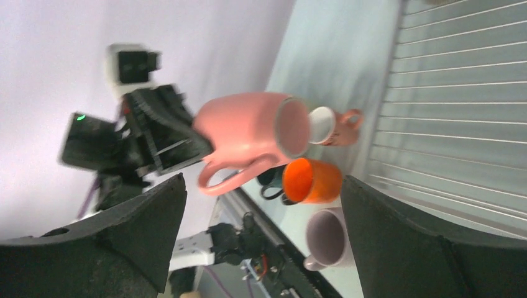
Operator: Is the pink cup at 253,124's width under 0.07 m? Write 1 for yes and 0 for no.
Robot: 0
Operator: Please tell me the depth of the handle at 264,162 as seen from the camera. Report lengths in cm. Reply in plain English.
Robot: The range from the camera to the handle at 264,162 is 23.0 cm.
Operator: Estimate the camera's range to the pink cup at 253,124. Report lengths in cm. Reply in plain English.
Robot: The pink cup at 253,124 has a depth from the camera of 22.7 cm.
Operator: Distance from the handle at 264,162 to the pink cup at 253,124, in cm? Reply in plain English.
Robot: Straight-line distance, the pink cup at 253,124 to the handle at 264,162: 3.4 cm.
